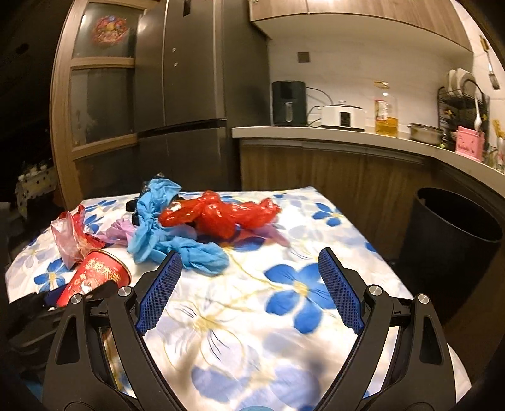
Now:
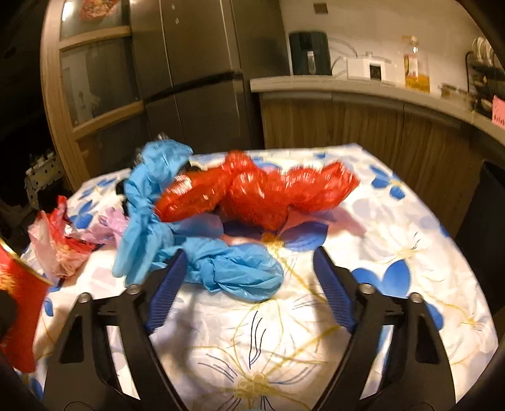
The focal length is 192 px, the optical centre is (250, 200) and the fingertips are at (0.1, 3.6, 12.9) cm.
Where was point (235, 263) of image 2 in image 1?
[201, 250]
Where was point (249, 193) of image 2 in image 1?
[212, 214]
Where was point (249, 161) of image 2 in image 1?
[216, 197]
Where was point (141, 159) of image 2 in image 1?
[148, 188]
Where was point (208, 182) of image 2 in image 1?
[190, 206]
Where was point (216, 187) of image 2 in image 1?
[194, 209]
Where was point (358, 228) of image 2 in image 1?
[285, 242]
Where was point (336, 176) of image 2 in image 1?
[266, 207]
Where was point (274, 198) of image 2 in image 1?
[227, 218]
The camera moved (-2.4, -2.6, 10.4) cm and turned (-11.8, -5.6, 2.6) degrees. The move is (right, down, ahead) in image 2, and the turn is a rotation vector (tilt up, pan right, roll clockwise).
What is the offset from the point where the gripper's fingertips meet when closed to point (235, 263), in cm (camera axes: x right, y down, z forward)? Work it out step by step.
In image 1: (201, 250)
Lens distortion: small
Without the rotation = (201, 250) rotated by (11.8, 5.6, -2.6) degrees = (223, 210)
Shift in y = 210 - 263 = -53 px
Pixels from centre = 210 - 200 = 10 px
Depth = (focal length * move down - pixels from centre * move ahead) / shift = (192 * (-2.6) - 10 * 10.4) / (-53) = (-499.2 - 104) / (-53) = -603.2 / (-53) = 11.4 cm
Right of the camera ≈ -0.9 cm
Down from the camera ≈ 3.9 cm
Offset = (right, down, depth) - fingertips = (-0.9, 3.9, 11.4) - (0.1, 3.6, 12.9) = (-1.0, 0.3, -1.5) cm
Would the fingertips close on that exact spot? yes
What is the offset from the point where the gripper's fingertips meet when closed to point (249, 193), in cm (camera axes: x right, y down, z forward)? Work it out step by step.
In image 1: (212, 214)
Lens distortion: small
Without the rotation = (212, 214) rotated by (11.8, 5.6, -2.6) degrees = (231, 176)
Shift in x = 231 - 249 = -18 px
Pixels from centre = 231 - 250 = -19 px
Depth = (focal length * move right - pixels from centre * move ahead) / shift = (192 * (-2.4) - (-19) * 10.4) / (-18) = (-460.8 - (-197.6)) / (-18) = -263.2 / (-18) = 14.6 cm
Right of the camera = (x - centre x) * depth / focal length = (249 - 250) * 14.6 / 192 = -0.1 cm
Down from the camera = (y - centre y) * depth / focal length = (193 - 200) * 14.6 / 192 = -0.5 cm
Offset = (right, down, depth) - fingertips = (-0.1, -0.5, 14.6) - (0.1, 3.6, 12.9) = (-0.2, -4.1, 1.7) cm
Would the fingertips close on that exact spot? no
